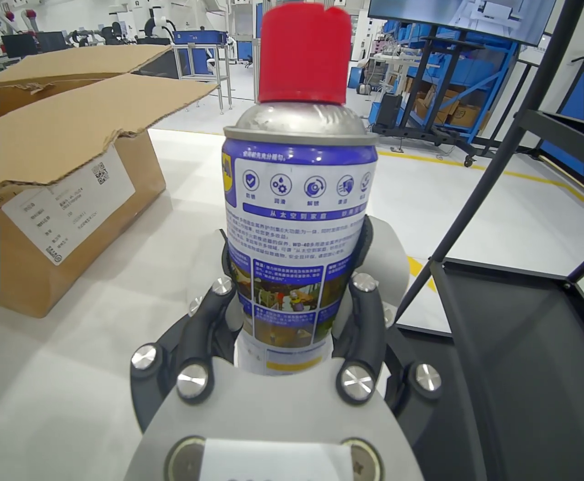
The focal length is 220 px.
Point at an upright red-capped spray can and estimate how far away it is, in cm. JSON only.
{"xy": [300, 191], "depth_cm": 6.8}
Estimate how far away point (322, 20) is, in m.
0.064
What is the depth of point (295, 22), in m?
0.064
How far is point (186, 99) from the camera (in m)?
0.182
